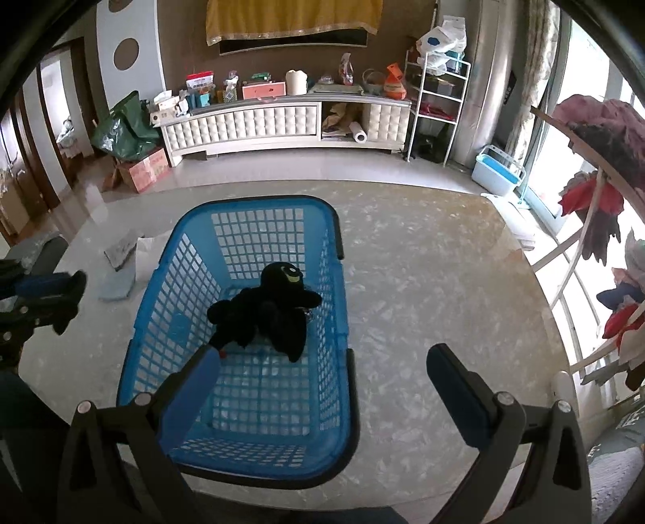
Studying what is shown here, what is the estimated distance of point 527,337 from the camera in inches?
11.22

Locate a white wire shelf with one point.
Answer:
[435,100]

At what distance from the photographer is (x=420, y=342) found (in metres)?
0.286

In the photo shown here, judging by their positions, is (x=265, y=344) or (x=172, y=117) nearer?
(x=265, y=344)

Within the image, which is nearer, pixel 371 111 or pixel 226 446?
pixel 226 446

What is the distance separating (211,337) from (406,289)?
0.853 ft

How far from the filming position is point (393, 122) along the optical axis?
1.312m

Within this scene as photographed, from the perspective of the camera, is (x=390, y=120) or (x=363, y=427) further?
(x=390, y=120)

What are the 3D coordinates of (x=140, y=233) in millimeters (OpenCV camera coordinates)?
(-375, -86, 400)

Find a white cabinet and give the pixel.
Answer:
(282, 120)

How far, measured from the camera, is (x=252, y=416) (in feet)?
0.742

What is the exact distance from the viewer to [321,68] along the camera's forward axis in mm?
1218

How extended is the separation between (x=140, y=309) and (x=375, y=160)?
1.559 metres

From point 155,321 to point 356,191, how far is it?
0.427 meters

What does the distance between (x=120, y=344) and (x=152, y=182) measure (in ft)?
5.063

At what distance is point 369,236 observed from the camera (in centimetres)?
39.8

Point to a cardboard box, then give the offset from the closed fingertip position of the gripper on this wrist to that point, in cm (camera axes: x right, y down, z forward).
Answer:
[143, 175], offset (-119.7, -69.6, 108.4)

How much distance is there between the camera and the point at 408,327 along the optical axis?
300 millimetres

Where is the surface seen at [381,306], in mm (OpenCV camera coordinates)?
(75, 41, 317)

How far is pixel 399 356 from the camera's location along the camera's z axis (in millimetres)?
275
